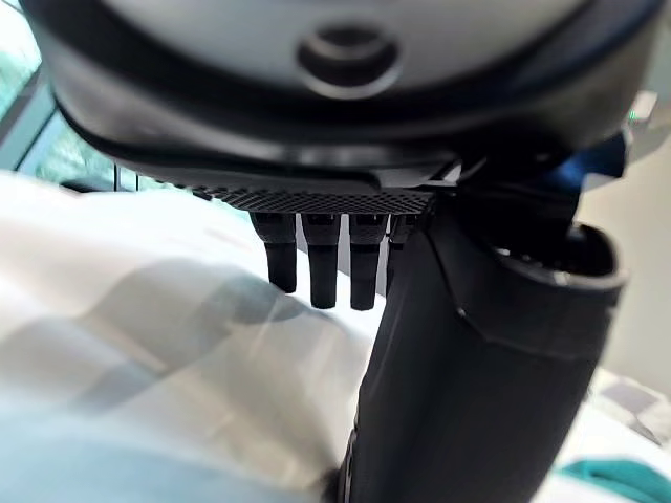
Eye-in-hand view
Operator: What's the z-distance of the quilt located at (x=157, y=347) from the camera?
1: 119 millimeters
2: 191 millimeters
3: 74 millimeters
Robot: 1: 119 millimeters
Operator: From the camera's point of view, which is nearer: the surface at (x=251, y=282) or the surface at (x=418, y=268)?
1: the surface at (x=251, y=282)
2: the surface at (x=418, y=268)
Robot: 2: the surface at (x=418, y=268)
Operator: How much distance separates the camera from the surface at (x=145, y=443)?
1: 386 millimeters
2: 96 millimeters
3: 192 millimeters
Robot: 2: 96 millimeters
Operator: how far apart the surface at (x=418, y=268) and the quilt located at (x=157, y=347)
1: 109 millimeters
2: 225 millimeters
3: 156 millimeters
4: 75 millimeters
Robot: 1: 109 millimeters
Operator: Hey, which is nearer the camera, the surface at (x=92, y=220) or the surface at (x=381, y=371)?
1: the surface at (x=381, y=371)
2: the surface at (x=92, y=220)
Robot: 1: the surface at (x=381, y=371)
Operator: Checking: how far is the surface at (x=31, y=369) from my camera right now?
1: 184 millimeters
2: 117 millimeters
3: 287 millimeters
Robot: 2: 117 millimeters
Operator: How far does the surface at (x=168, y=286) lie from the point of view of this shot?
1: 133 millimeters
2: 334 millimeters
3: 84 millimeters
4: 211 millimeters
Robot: 1: 133 millimeters
